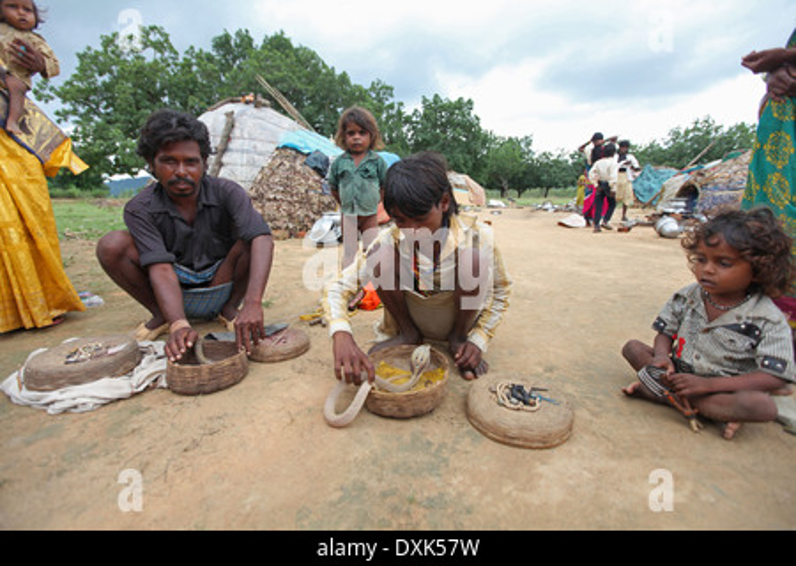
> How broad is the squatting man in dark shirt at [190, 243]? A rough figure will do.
60 cm, roughly.
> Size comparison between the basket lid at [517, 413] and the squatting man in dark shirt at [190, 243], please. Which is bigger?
The squatting man in dark shirt is the larger one.
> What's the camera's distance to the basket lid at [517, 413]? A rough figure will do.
111 cm from the camera.
